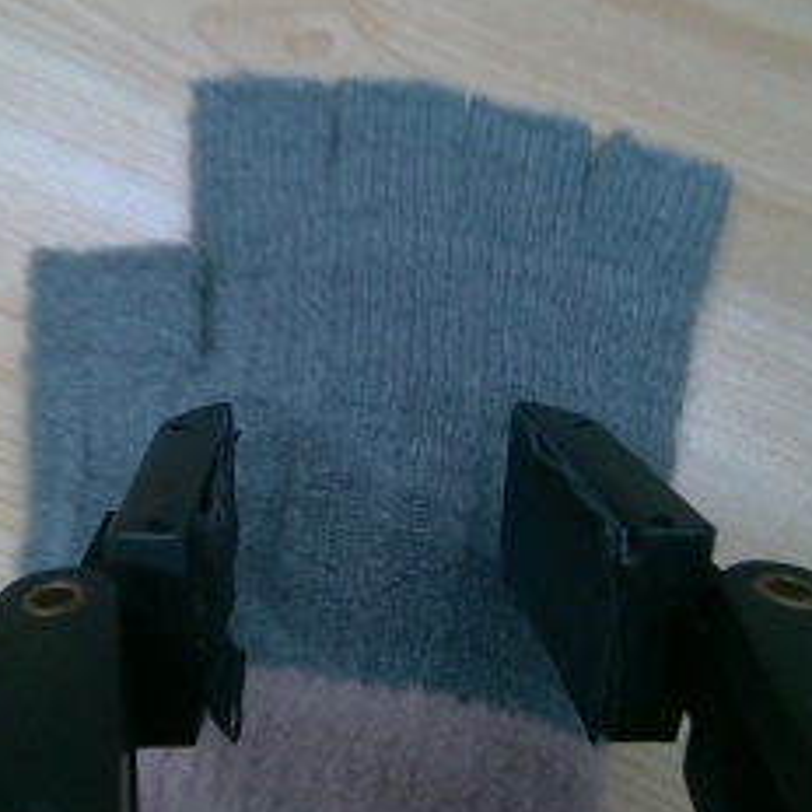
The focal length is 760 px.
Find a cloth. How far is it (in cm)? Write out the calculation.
Location: (439, 267)
Edges: (266, 786), (410, 86)
Size in the image = sqrt((410 - 266)**2 + (786 - 86)**2) = 715 px
Physical size ~ 12.8 cm
Depth = focal length * physical size / size in the image = 760 * 12.8 / 715 = 13.6 cm
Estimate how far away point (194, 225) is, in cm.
14.2
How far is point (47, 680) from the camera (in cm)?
5.7
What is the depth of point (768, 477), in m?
0.13
